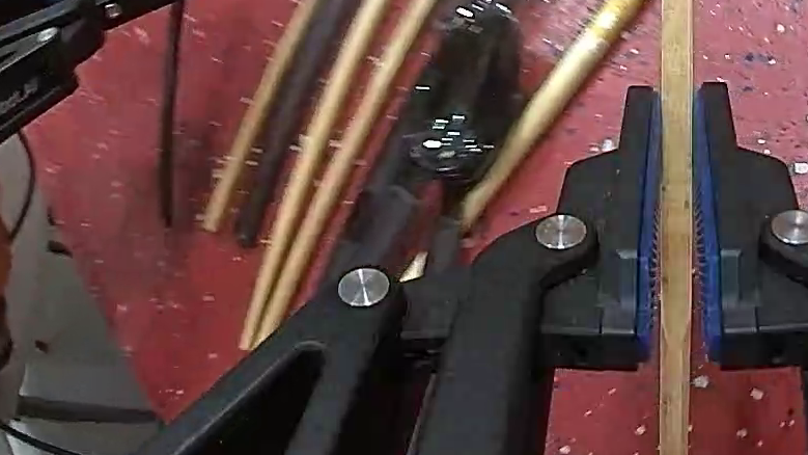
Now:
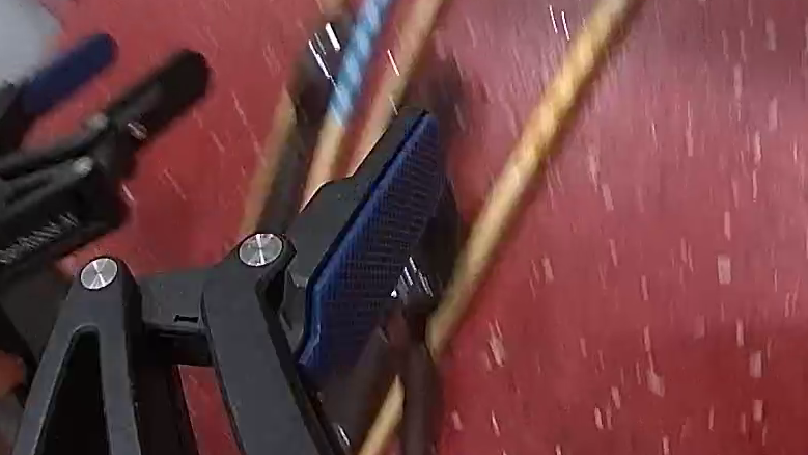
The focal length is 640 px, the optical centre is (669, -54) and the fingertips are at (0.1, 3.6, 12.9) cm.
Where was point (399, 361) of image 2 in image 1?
[427, 234]
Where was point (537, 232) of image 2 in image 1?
[602, 104]
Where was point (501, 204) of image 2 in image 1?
[566, 71]
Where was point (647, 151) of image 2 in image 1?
[734, 31]
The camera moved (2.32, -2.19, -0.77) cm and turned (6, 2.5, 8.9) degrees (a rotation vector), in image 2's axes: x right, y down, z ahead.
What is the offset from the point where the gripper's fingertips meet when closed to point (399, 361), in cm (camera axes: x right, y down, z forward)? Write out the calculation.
Same point in image 1: (427, 234)
Lens distortion: too large to triangulate
Depth by eye ≈ 16.6 cm
Right of the camera ≈ -9.0 cm
Down from the camera ≈ 13.8 cm
Offset = (right, down, depth) − fingertips = (-9.0, 13.8, 16.6) − (0.1, 3.6, 12.9) = (-9.1, 10.2, 3.7) cm
Between the fingers? no
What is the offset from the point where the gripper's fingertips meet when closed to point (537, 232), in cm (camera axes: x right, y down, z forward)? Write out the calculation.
Same point in image 1: (602, 104)
Lens distortion: too large to triangulate
Depth by eye ≈ 18.6 cm
Right of the camera ≈ -4.2 cm
Down from the camera ≈ 9.1 cm
Offset = (right, down, depth) − fingertips = (-4.2, 9.1, 18.6) − (0.1, 3.6, 12.9) = (-4.3, 5.5, 5.7) cm
Between the fingers? no
